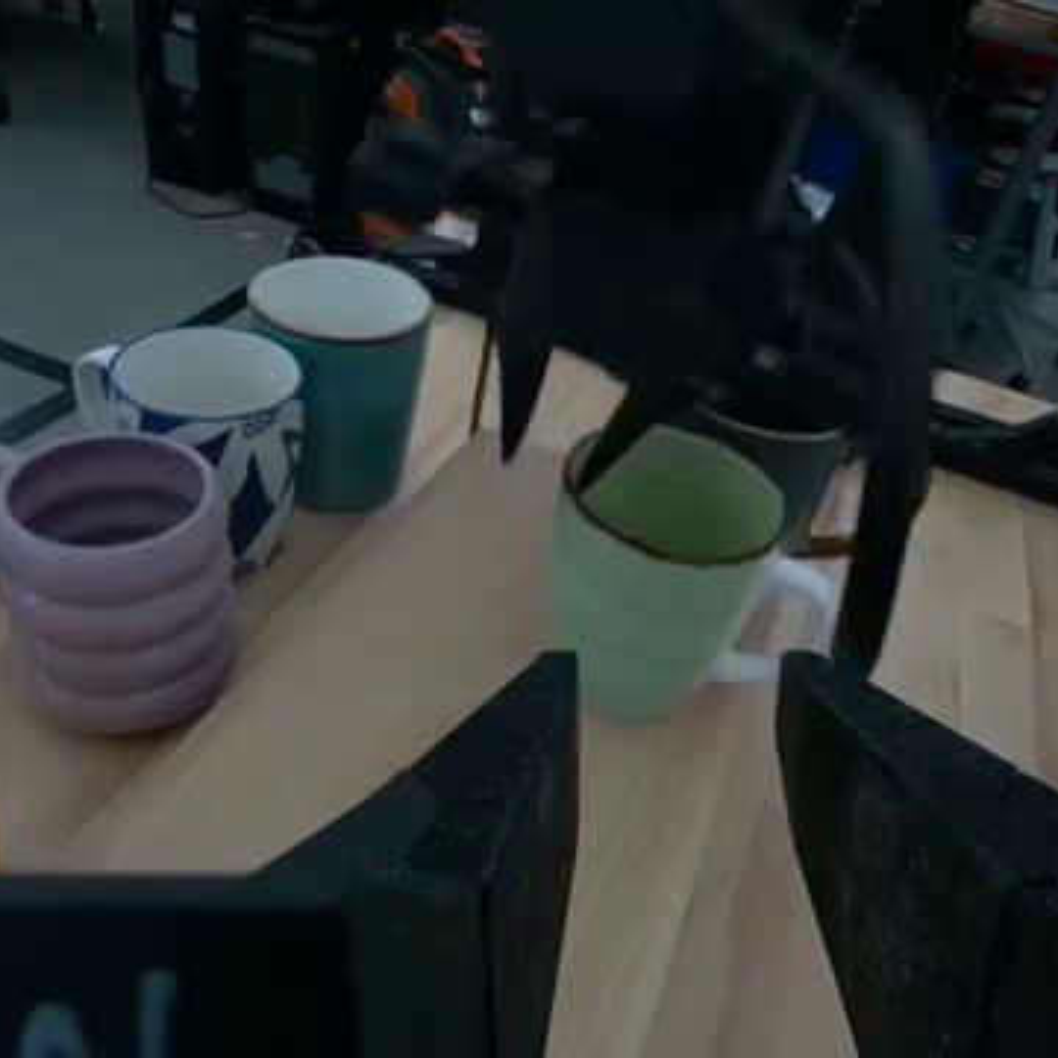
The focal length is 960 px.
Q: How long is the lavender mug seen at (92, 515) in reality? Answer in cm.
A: 11.8 centimetres or so.
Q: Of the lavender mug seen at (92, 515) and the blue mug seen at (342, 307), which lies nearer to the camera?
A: Should be the lavender mug.
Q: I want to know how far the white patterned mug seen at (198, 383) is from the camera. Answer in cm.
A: Roughly 42.8 centimetres from the viewpoint.
